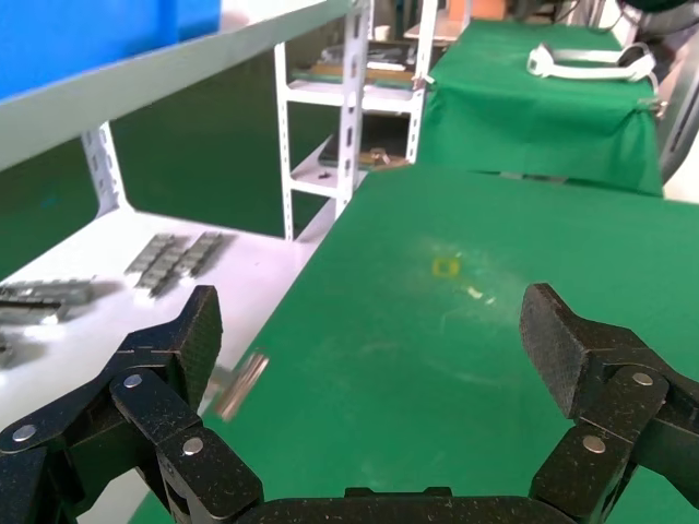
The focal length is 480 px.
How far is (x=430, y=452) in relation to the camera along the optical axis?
1.207 ft

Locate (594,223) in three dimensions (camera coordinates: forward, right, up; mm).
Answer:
(663, 338, 53)

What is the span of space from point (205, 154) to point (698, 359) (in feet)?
8.524

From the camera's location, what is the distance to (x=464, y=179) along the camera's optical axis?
0.756 meters

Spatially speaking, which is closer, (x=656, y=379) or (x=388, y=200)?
(x=656, y=379)

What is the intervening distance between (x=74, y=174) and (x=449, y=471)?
2567 millimetres

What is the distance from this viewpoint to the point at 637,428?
9.0 centimetres

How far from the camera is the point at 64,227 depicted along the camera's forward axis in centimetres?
198.8

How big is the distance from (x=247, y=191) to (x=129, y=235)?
1592mm

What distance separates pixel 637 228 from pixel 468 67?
0.901 metres

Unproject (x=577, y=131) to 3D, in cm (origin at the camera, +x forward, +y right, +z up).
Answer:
(124.3, 58.8, 33.8)

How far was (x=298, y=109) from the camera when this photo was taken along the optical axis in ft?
10.076

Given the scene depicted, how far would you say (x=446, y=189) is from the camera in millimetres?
723

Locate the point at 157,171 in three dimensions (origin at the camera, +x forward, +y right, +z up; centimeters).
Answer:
(248.2, -101.3, 47.6)

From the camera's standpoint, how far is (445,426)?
387 mm

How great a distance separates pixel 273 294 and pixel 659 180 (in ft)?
3.428

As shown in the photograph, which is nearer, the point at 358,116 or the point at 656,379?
the point at 656,379

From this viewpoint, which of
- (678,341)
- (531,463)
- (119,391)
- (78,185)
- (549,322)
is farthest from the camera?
(78,185)

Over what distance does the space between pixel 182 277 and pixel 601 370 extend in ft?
2.111

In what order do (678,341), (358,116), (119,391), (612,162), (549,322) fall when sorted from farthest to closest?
(612,162) > (358,116) > (678,341) > (549,322) > (119,391)

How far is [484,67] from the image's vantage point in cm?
139.4

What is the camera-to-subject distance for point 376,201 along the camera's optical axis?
0.679 m
